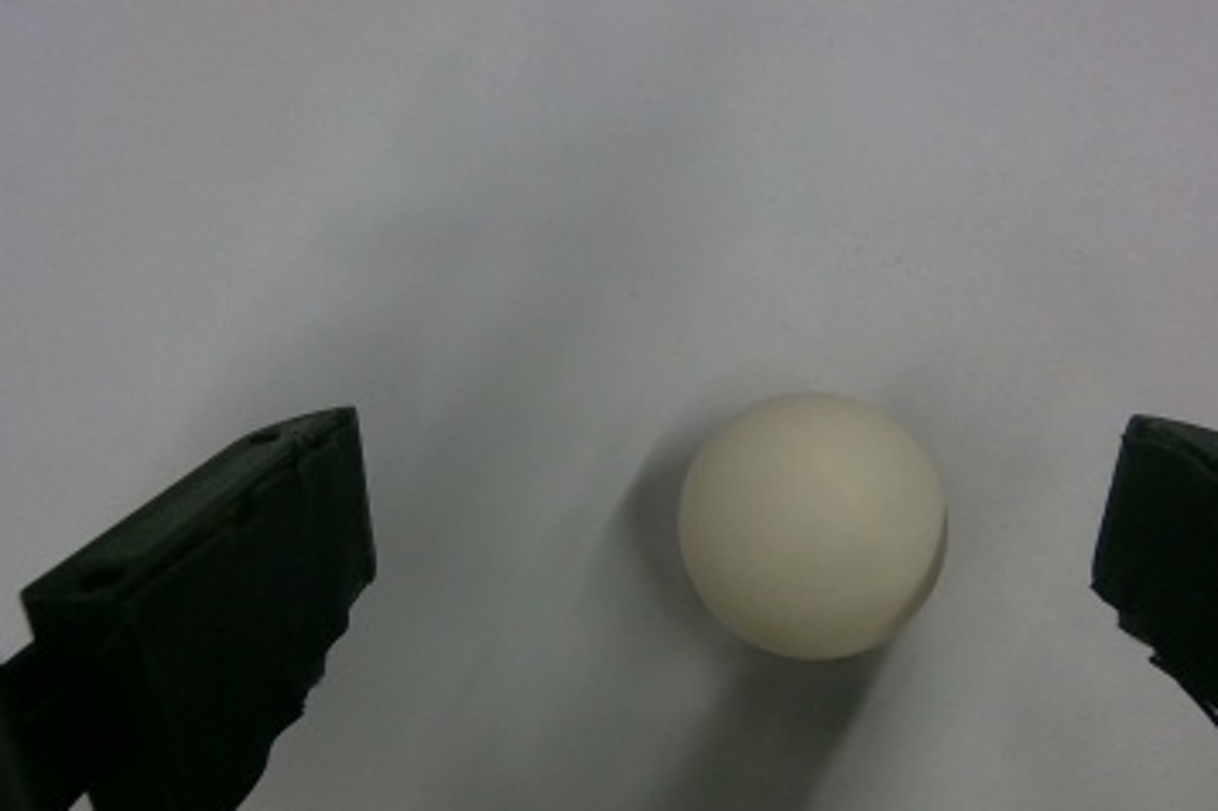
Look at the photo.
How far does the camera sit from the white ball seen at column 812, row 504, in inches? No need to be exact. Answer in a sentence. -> Relative to the camera, the white ball seen at column 812, row 504 sits at a depth of 4 inches.
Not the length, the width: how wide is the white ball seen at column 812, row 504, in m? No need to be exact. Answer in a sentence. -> The physical width of the white ball seen at column 812, row 504 comes out to 0.04 meters.
